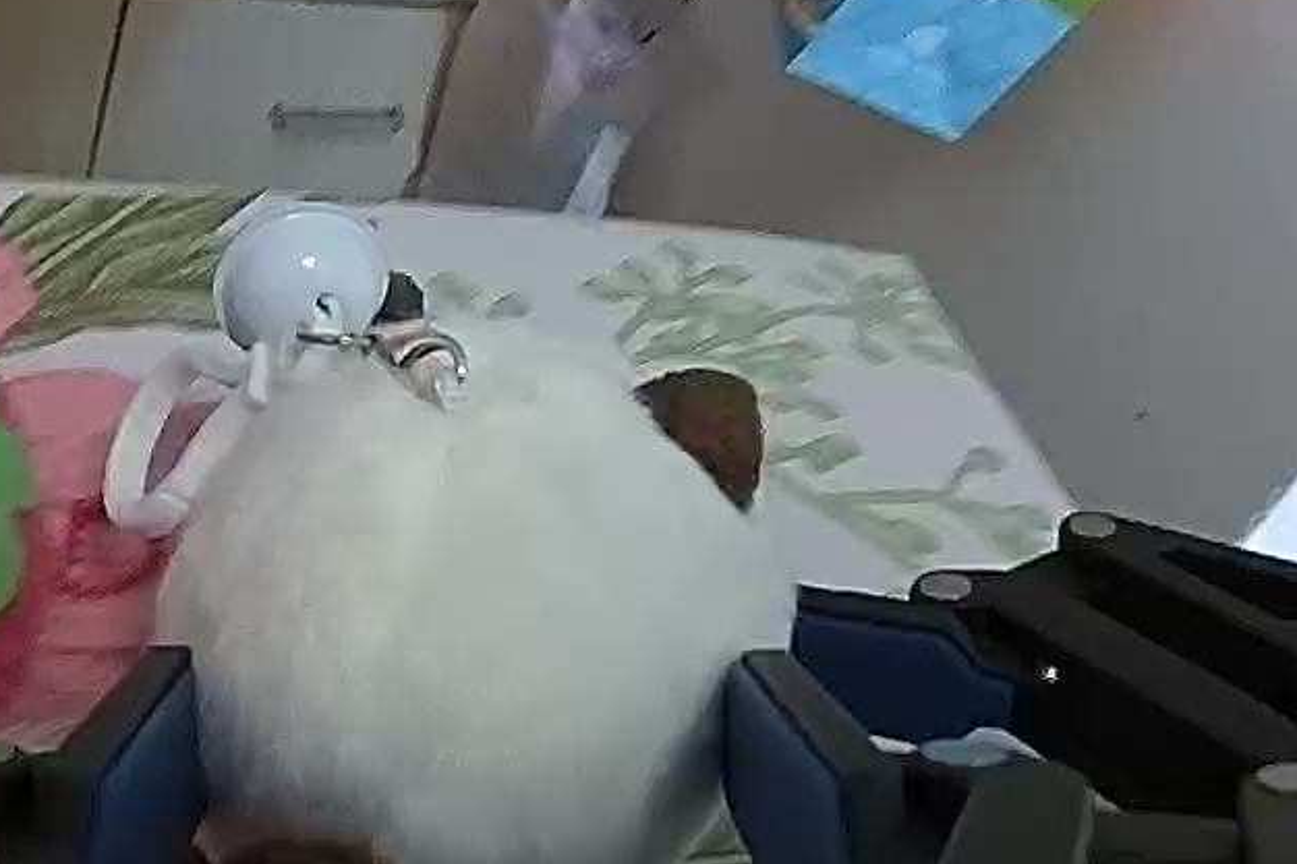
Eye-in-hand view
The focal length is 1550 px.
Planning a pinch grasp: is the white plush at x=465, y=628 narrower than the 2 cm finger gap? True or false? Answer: False.
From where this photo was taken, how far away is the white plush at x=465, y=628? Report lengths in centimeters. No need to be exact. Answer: About 13 cm from the camera.
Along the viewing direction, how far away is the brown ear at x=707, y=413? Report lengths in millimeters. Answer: 168 mm.
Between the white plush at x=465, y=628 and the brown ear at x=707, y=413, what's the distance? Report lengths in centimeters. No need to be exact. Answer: ~5 cm
